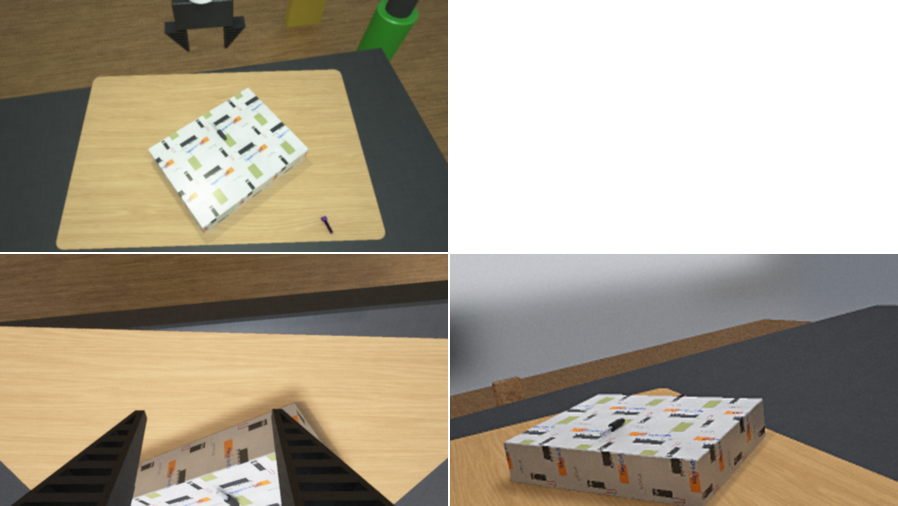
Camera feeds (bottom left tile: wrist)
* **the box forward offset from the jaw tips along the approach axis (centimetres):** 3.5
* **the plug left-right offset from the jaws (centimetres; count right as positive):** 1.2
